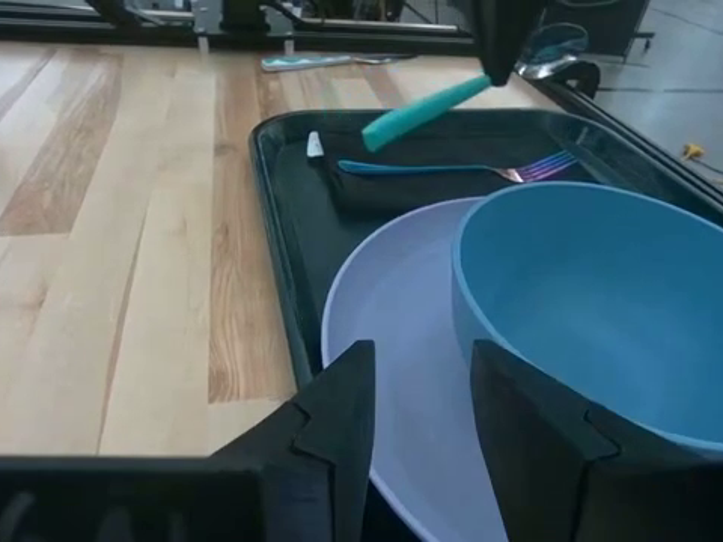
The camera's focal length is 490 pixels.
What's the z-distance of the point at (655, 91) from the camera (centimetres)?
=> Approx. 368.6 centimetres.
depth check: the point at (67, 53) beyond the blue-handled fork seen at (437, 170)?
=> Yes.
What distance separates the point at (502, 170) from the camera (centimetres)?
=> Approx. 43.3 centimetres.
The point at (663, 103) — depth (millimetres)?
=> Approx. 3515 millimetres.
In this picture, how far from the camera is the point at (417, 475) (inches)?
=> Approx. 8.2 inches.
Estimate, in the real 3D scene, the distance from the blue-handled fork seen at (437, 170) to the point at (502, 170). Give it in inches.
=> Approx. 2.4 inches.
